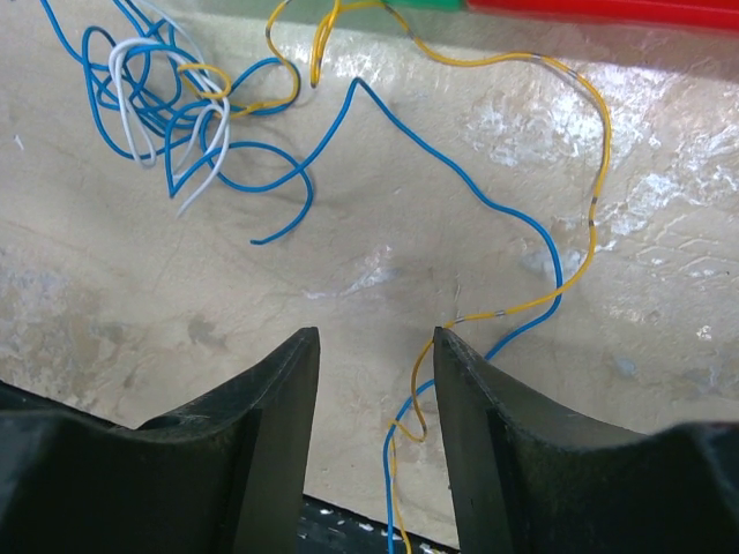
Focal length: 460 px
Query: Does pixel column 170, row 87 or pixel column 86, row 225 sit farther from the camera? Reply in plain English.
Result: Pixel column 86, row 225 is farther.
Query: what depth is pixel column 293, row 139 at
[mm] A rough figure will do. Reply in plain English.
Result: Its depth is about 186 mm.
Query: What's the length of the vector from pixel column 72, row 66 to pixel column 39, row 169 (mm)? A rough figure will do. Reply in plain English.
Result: I'd say 55 mm.
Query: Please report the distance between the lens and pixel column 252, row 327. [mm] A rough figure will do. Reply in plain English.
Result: The camera is 212 mm from pixel column 252, row 327.
